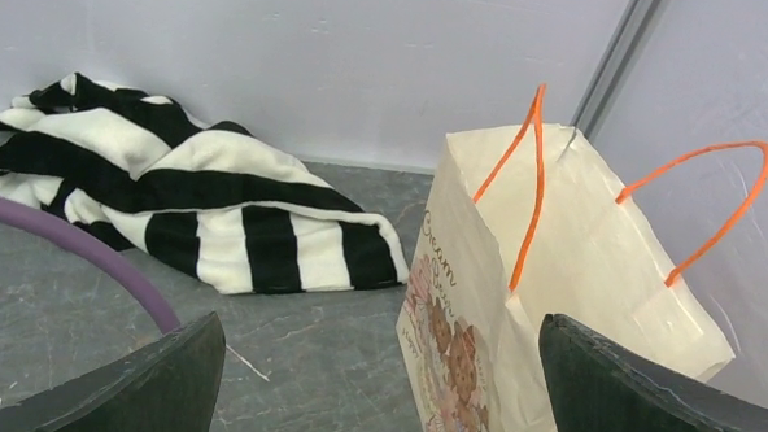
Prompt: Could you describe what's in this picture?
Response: An open paper bag with cord handles and printed bears stands on a grey surface near a crumpled striped cloth, with a curved purple tube-like object on the left and dark gripper tips at the bottom edge.

Prompt: how much further does the gripper need to advance to be level with the cream paper bag seen at column 564, row 300
Response: Approx. 6.9 inches.

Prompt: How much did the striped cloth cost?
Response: The photo can't tell me what the striped cloth cost.

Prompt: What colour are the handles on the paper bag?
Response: The handles on the paper bag are orange.

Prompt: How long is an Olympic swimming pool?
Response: 50 metres

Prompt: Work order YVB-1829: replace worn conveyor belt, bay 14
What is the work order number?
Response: The work order number is YVB-1829.

